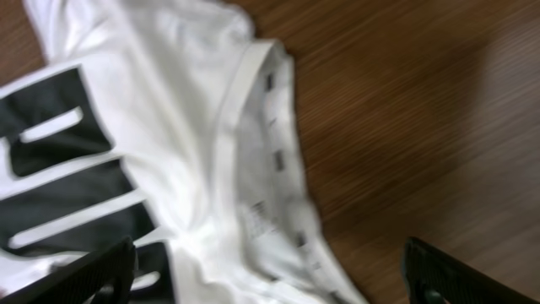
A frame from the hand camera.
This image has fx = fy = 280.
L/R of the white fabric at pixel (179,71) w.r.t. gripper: left
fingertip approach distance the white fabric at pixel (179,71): 132 millimeters
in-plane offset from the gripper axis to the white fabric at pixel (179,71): 65 millimeters left and 38 millimeters up
